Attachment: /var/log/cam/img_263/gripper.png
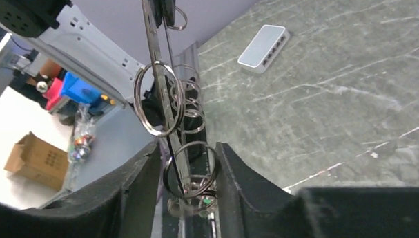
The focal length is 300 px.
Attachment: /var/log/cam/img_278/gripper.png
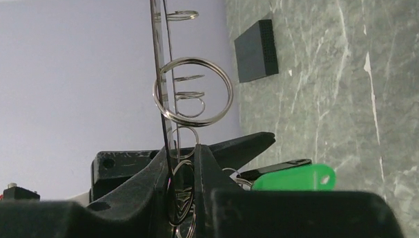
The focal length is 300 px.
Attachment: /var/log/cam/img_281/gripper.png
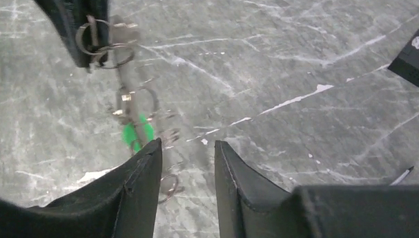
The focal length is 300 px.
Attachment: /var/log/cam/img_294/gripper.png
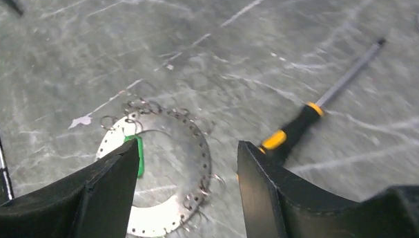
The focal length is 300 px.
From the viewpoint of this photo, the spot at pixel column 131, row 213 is 32.5 centimetres away.
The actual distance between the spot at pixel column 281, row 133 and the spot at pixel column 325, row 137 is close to 4.6 centimetres.
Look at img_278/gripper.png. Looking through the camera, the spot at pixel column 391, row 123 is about 31.0 centimetres away.
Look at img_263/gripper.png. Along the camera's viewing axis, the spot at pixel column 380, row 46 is 45.7 centimetres out.
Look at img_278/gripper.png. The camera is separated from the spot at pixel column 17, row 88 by 72.3 centimetres.
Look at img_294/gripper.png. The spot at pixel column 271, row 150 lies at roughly 27.7 centimetres from the camera.
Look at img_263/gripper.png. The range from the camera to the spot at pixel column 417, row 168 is 34.5 centimetres.
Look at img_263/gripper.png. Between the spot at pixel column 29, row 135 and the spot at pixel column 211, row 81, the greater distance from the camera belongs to the spot at pixel column 29, row 135.
